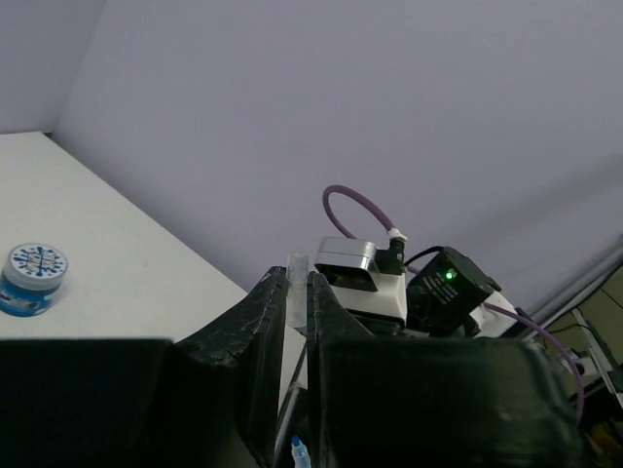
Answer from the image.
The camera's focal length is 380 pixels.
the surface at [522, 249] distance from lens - 71 cm
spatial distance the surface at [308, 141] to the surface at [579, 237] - 52 cm
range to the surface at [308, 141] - 72 cm
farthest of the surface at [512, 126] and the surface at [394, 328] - the surface at [512, 126]
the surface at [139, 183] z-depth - 82 cm
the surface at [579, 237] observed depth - 68 cm
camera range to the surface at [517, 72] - 61 cm
